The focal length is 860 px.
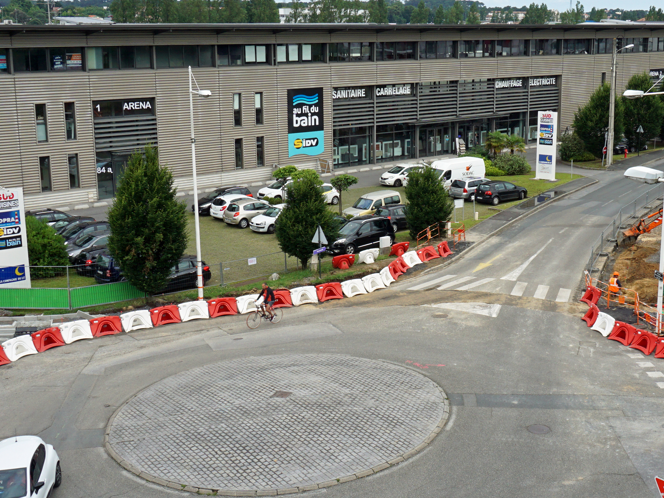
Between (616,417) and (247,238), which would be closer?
(616,417)

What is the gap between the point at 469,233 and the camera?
41.5 meters

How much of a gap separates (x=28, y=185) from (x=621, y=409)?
35163 millimetres

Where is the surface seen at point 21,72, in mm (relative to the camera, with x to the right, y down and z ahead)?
(-15988, -9169, 46027)

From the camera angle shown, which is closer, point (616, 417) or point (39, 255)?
point (616, 417)

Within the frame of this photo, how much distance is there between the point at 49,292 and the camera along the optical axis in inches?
1254

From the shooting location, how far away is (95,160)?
159 feet

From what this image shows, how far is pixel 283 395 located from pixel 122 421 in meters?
3.99

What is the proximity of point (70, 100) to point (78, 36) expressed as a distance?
11.4 ft

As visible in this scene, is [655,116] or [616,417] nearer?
[616,417]

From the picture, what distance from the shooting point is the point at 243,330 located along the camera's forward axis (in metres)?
28.6

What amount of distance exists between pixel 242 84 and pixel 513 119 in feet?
80.3

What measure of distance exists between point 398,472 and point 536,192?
3600 centimetres

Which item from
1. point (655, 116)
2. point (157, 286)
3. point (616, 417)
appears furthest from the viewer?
point (655, 116)

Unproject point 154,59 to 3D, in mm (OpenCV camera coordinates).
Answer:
(-10131, -10920, 50286)

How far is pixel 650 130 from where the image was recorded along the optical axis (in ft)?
210

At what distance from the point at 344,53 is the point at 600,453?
4286 centimetres

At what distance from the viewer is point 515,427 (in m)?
20.3

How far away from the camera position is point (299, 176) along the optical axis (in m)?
37.0

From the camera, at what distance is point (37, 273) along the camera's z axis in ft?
117

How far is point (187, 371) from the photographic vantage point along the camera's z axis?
24.7 m

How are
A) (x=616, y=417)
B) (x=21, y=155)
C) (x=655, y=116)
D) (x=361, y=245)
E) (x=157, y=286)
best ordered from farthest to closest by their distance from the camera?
1. (x=655, y=116)
2. (x=21, y=155)
3. (x=361, y=245)
4. (x=157, y=286)
5. (x=616, y=417)

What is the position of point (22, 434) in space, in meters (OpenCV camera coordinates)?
(-7.29, 4.40, 21.19)
